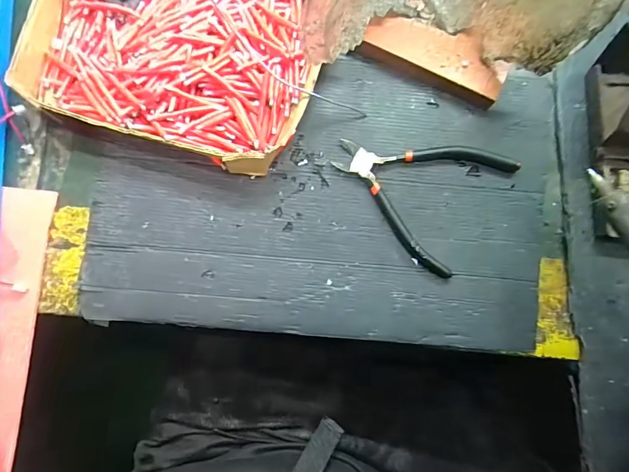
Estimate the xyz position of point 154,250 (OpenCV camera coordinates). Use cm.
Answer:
(-14.2, 1.3, 35.5)

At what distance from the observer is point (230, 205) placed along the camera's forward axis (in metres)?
0.365

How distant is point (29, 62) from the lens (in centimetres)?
34.8

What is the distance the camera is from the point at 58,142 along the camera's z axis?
366 mm

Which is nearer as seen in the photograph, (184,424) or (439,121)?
(439,121)

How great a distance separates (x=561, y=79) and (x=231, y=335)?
0.429m

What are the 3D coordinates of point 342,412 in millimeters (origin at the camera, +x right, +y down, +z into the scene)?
(32, 204, 461)

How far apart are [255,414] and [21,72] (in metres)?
0.390

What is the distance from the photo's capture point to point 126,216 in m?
0.359

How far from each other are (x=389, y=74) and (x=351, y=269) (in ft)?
0.626

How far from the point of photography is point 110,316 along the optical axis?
0.348 meters

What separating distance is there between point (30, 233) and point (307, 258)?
9.69 inches

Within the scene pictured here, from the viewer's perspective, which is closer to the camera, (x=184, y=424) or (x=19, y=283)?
(x=19, y=283)

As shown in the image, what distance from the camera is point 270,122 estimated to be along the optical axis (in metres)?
0.353

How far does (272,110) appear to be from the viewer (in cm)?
35.3

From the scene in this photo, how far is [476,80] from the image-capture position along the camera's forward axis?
365 mm

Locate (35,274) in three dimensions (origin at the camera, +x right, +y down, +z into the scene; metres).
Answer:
(-0.244, 0.034, 0.349)

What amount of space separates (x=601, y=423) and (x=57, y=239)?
1.645 ft

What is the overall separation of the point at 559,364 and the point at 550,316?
0.051 metres

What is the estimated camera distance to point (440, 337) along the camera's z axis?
1.159ft

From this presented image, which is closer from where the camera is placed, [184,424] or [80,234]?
[80,234]
